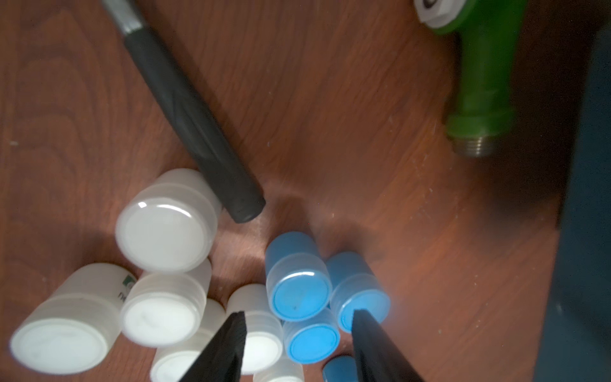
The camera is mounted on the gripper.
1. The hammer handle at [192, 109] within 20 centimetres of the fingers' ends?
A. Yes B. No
A
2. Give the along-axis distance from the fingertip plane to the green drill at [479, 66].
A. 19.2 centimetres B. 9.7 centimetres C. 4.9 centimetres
C
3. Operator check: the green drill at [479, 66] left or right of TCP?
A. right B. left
A
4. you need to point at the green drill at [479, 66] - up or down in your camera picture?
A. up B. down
A
